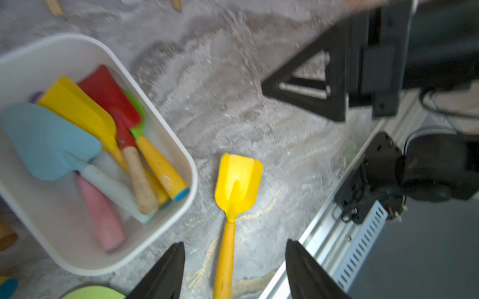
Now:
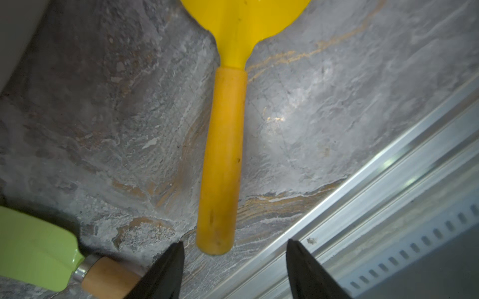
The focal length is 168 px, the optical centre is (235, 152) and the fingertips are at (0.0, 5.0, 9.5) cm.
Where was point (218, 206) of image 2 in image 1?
[225, 278]
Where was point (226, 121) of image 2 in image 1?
[228, 241]
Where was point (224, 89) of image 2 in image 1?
[228, 230]
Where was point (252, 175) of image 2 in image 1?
[236, 266]
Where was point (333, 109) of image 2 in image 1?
[266, 235]
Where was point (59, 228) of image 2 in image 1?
out of view
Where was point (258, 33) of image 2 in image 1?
[238, 210]
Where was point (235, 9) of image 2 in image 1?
[231, 203]
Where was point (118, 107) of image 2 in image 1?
[185, 235]
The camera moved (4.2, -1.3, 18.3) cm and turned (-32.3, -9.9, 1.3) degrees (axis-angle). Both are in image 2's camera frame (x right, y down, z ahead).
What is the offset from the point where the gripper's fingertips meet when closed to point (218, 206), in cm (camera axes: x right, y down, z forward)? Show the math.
Same point in image 1: (225, 278)
Lens distortion: small, but non-square pixels can throw off triangulation
Depth: about 8.9 cm
Right of the camera: about -0.9 cm
Down from the camera: about 2.7 cm
Offset = (right, down, depth) - fingertips = (-0.9, 2.7, 8.9) - (0.0, 5.0, 9.5) = (-0.9, -2.3, -0.6) cm
If I closed now, would that point be between the fingertips? no
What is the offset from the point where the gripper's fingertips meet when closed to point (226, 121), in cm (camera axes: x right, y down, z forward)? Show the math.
Same point in image 1: (228, 241)
Lens distortion: small
Corrected for the turn = (228, 241) rotated by (32.3, 9.9, -1.3) degrees = (258, 139)
Disparity in x = 258 - 226 = 32 px
Pixels from centre = 258 - 235 = 23 px
Depth = (focal length * move right - pixels from centre * move ahead) / disparity = (168 * 4.2 - 23 * 18.3) / 32 = (705.6 - 420.9) / 32 = 284.7 / 32 = 8.9 cm
Right of the camera = (x - centre x) * depth / focal length = (226 - 235) * 8.9 / 168 = -0.5 cm
Down from the camera = (y - centre y) * depth / focal length = (121 - 152) * 8.9 / 168 = -1.6 cm
Offset = (right, down, depth) - fingertips = (-0.5, -1.6, 8.9) - (0.0, 5.0, 9.5) = (-0.5, -6.6, -0.6) cm
If I closed now, would that point be between the fingertips? no
